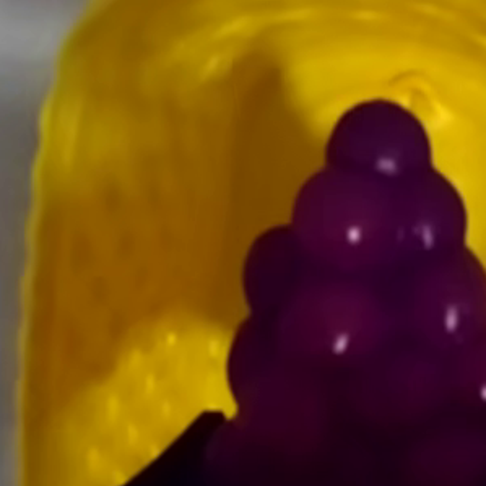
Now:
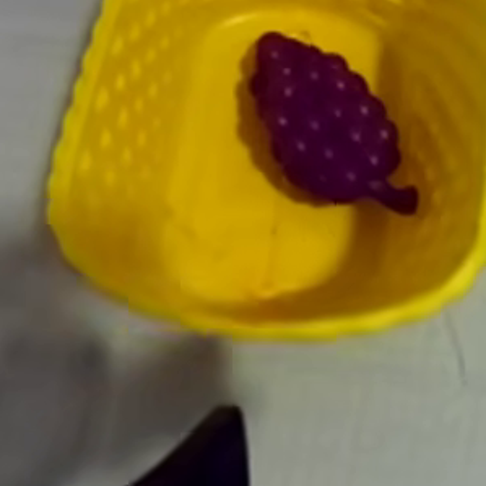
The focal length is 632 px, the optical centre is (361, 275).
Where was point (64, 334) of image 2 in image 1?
hidden
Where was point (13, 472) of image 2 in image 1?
out of view
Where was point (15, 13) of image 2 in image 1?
out of view
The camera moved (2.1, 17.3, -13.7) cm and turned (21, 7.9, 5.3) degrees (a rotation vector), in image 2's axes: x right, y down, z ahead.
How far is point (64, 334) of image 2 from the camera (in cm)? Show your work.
In image 1: hidden, so can't triangulate
Depth: about 33.4 cm
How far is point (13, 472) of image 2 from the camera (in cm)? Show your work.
In image 1: out of view, so can't triangulate
Depth: about 31.3 cm
